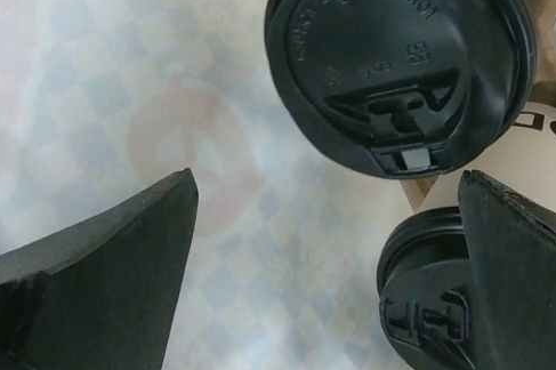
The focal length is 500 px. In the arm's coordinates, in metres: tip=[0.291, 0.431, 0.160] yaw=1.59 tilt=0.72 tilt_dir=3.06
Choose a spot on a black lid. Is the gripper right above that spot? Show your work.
Black lid: at (400, 30)
Going straight down, the gripper lands at: (307, 112)
Offset right in the image ≈ 0.021 m
Offset up in the image ≈ 0.046 m
Image right, in the arm's axes = (cos(yaw), sin(yaw)) = (cos(1.59), sin(1.59)) = (-0.019, 1.000)
Image up, in the arm's axes = (-sin(yaw), cos(yaw)) = (-1.000, -0.019)
Move = offset right · image right + offset up · image up = 0.021 · (-0.019, 1.000) + 0.046 · (-1.000, -0.019) = (-0.046, 0.020) m
Goal = tip + move = (0.291, 0.431) + (-0.046, 0.020) = (0.245, 0.451) m
Distance to move = √((-0.046)² + 0.020²) = 0.050 m
Lined up (within 0.02 m)? 0.050 ≥ 0.02, so no
